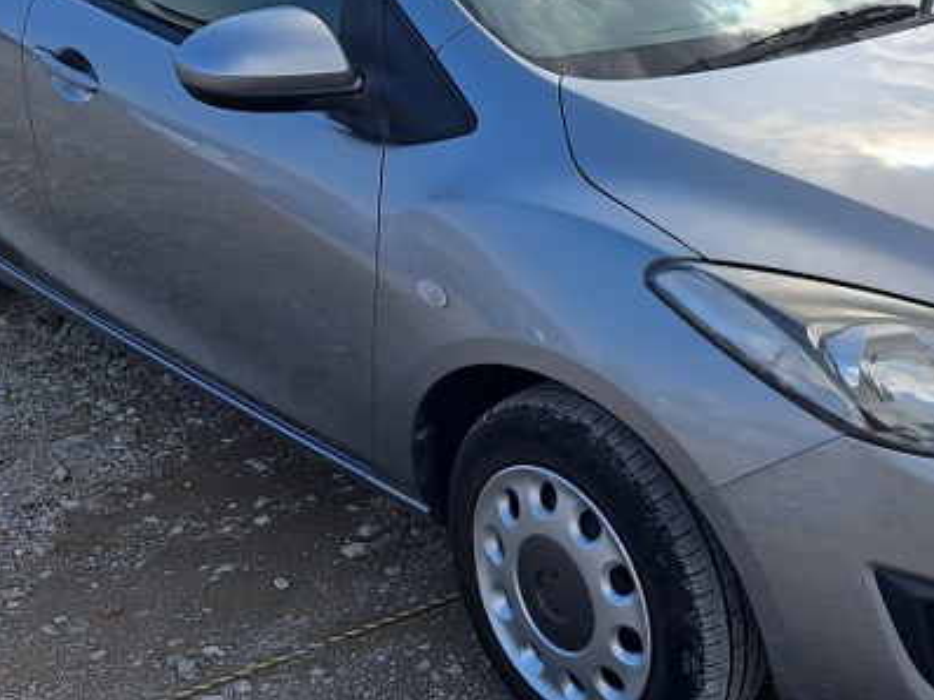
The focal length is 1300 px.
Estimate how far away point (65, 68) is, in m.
2.50
